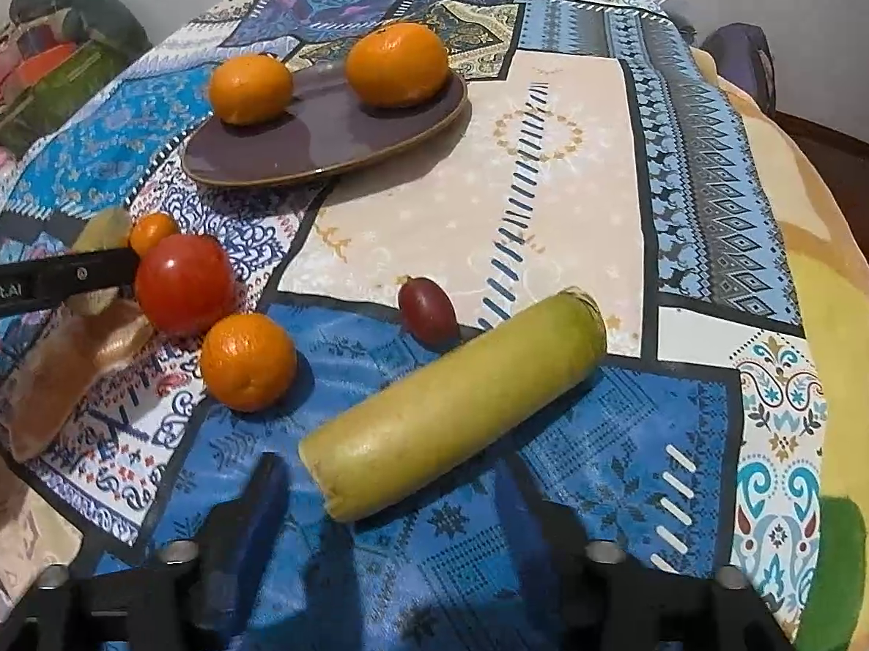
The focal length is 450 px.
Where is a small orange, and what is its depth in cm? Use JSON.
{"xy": [248, 354], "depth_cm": 15.4}
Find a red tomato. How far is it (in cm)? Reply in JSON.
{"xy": [183, 284], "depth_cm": 17.6}
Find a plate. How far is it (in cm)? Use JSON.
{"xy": [326, 132], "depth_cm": 27.3}
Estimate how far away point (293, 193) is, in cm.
24.6
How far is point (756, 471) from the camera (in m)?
0.12
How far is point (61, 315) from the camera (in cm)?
23.7
